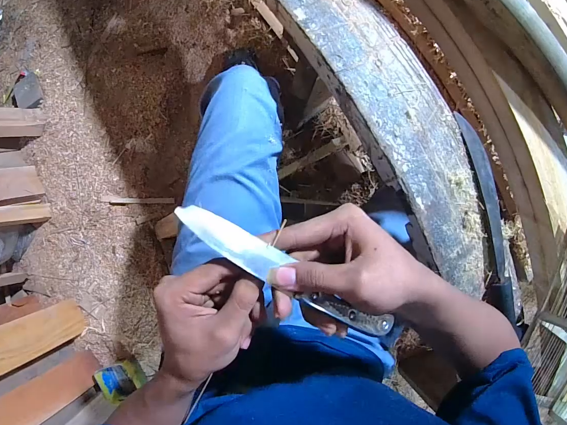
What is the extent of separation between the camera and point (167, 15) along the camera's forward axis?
0.91m

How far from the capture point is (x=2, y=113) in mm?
700

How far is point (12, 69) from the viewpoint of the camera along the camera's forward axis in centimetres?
86.0

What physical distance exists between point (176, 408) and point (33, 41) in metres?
1.48

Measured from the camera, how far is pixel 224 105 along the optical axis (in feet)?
1.32

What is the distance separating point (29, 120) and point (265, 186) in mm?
962

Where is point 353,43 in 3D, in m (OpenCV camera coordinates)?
(0.101, -0.218, 0.364)

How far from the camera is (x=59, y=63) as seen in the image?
0.87m

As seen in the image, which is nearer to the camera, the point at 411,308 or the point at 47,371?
the point at 411,308

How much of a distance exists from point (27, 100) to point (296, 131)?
974mm

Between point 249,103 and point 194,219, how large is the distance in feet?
0.80

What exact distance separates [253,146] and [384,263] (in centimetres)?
25.4

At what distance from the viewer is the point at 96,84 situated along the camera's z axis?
2.881 ft

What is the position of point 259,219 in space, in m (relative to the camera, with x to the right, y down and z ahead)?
(-0.032, 0.009, 0.421)

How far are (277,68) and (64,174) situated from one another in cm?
76.8

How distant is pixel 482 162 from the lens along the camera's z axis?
1.218 ft

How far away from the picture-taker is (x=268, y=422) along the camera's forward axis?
27.9 centimetres

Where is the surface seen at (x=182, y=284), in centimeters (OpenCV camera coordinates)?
(-7.2, 5.4, 21.8)

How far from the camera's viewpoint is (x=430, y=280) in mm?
239
